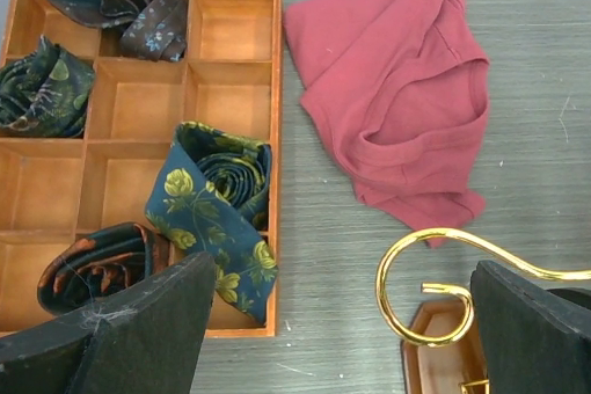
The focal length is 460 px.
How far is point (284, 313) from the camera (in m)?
0.426
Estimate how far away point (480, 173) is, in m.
0.472
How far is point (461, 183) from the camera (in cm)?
44.9
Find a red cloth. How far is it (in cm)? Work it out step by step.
Position in the image: (391, 64)
Edge pixels: (313, 121), (487, 97)
Span in pixels = √((487 - 313)² + (121 - 97)²) = 176 px
Physical span ≈ 18.5 cm
Distance = focal length · physical span / span in pixels = 460 · 18.5 / 176 = 48.4 cm
